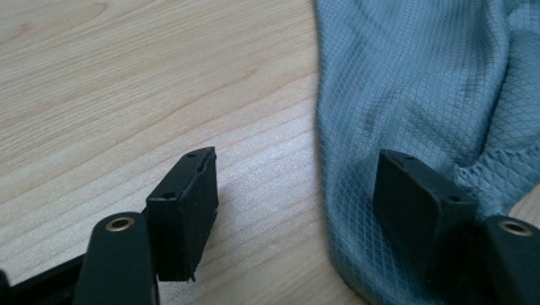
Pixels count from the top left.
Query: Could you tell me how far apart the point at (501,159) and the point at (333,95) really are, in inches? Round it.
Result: Just about 3 in.
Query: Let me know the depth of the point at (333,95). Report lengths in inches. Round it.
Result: The camera is 5 in from the point at (333,95).
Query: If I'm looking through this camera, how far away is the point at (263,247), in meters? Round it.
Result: Somewhere near 0.10 m.
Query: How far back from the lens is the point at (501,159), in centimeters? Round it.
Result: The point at (501,159) sits about 10 cm away.
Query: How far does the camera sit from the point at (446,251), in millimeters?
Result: Around 65 mm.
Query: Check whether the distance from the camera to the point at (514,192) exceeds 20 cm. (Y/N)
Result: N.
